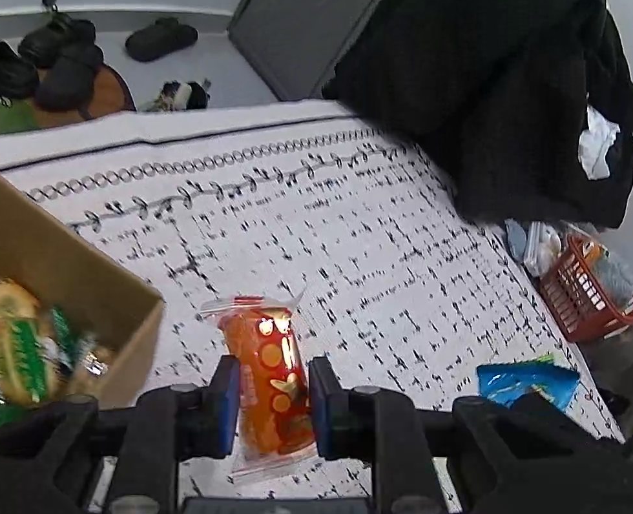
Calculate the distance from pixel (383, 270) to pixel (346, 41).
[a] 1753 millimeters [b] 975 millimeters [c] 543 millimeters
b
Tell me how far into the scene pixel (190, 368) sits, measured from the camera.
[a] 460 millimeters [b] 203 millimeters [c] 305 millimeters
c
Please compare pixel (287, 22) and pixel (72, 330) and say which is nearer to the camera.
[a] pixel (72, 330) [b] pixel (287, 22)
a
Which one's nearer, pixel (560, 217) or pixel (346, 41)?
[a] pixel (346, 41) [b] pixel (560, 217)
b
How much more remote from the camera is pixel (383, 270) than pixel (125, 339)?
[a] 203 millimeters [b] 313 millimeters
a
